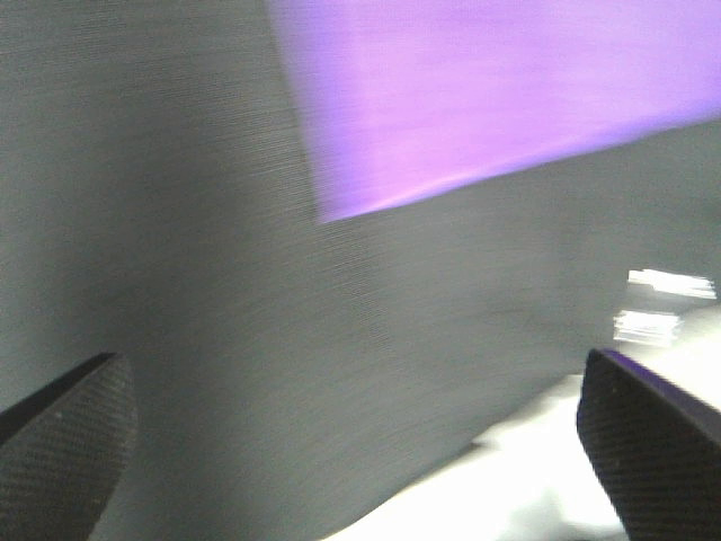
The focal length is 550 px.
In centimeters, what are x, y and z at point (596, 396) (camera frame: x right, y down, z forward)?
(4.8, 3.1, 11.4)

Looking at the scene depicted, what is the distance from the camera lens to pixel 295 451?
28.5 centimetres

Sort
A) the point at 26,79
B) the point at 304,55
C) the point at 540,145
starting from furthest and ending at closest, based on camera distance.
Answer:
the point at 540,145
the point at 304,55
the point at 26,79

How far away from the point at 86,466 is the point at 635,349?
1.226 feet

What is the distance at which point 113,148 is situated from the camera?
0.248 metres

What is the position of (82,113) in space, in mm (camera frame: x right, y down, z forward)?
(-119, -57, 243)

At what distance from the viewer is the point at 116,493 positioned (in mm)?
249

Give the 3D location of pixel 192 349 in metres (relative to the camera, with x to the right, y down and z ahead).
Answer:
(-0.078, 0.049, 0.262)

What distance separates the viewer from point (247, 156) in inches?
10.69

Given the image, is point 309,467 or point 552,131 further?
point 552,131

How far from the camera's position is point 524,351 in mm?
345

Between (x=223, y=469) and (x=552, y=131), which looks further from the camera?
(x=552, y=131)

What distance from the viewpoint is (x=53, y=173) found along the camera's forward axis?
23.8 cm

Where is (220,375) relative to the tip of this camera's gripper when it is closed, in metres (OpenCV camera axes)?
(-0.066, 0.031, 0.147)

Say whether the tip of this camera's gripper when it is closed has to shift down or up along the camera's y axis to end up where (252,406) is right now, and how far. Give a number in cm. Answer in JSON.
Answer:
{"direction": "down", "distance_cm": 4.7}

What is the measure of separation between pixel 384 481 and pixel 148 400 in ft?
0.445

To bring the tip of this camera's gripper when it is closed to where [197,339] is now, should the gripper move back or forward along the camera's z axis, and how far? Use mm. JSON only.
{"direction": "forward", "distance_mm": 142}

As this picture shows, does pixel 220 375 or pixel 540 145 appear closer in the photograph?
pixel 220 375

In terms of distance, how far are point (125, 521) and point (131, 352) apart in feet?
0.247

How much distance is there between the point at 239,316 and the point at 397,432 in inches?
4.42

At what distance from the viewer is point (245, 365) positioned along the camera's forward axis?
0.273 m

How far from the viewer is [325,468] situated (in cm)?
29.2

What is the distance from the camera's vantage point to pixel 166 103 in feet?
0.841

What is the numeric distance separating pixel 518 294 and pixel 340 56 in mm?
175

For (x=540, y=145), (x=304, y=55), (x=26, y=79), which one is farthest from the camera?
(x=540, y=145)

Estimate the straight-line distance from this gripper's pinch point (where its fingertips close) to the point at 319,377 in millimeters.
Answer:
174

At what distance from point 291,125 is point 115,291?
114 millimetres
